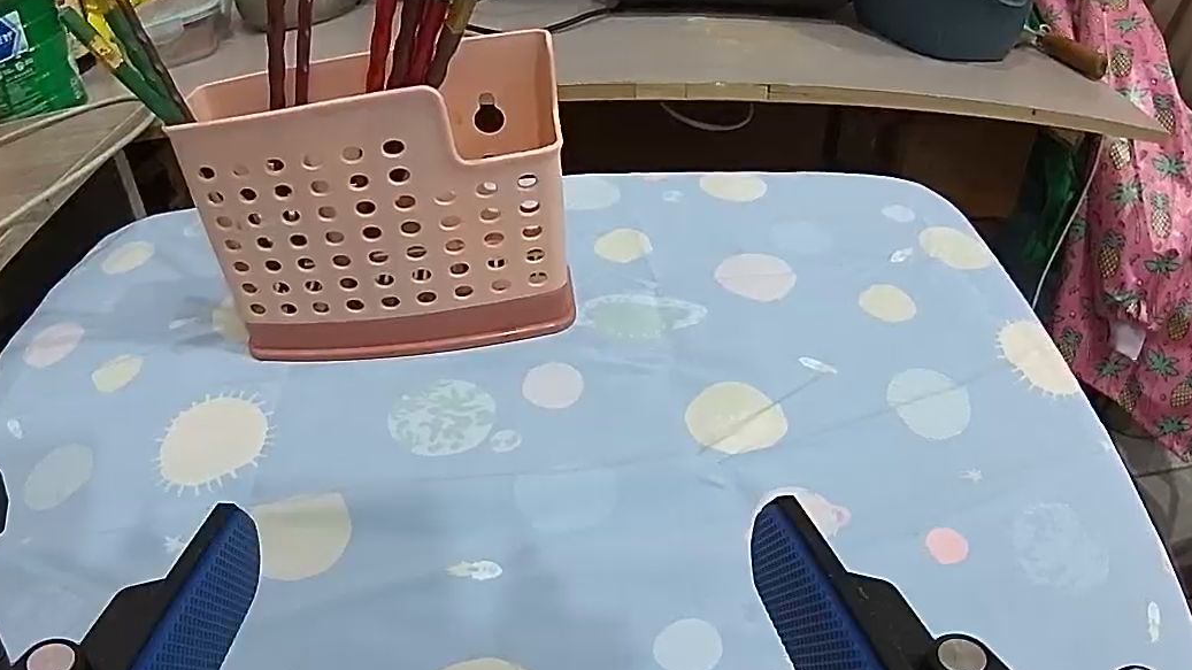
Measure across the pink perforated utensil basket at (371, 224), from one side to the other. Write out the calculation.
Physical size ≈ 15.9 cm
Opposite edges: (354, 56), (401, 354)
Size in the image = √((401 - 354)² + (354 - 56)²) = 302 px
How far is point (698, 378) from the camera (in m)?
0.342
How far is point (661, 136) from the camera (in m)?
0.660
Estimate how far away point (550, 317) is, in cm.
38.2
